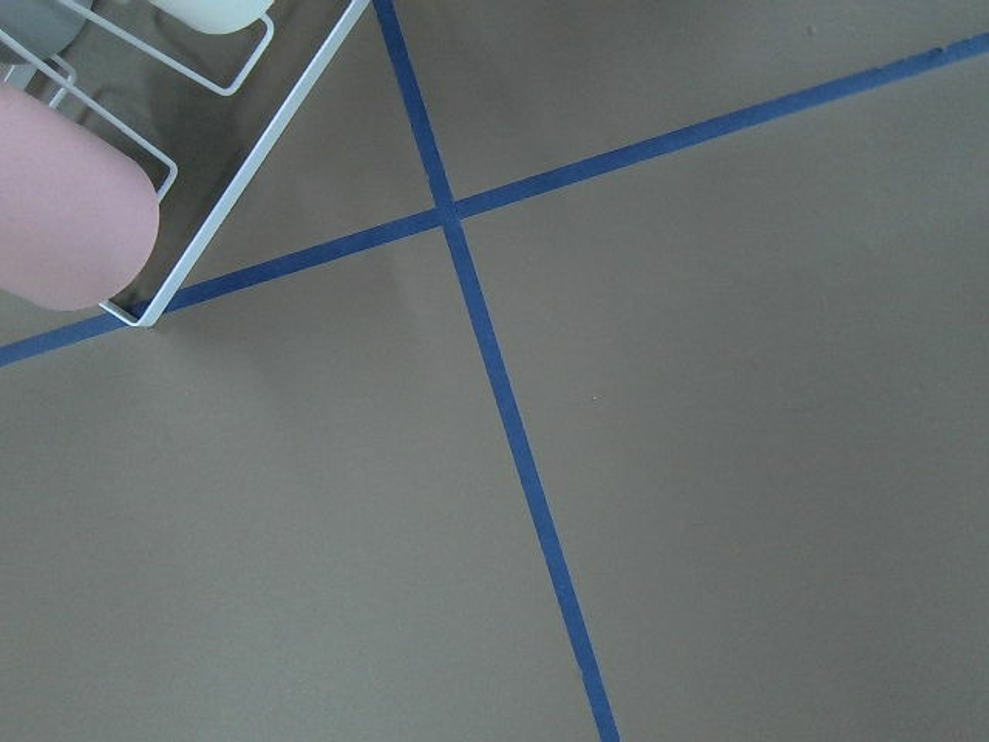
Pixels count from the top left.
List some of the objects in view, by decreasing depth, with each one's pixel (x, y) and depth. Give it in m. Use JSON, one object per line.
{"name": "white wire rack", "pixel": [57, 70], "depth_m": 0.383}
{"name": "pink cup", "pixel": [79, 218], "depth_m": 0.293}

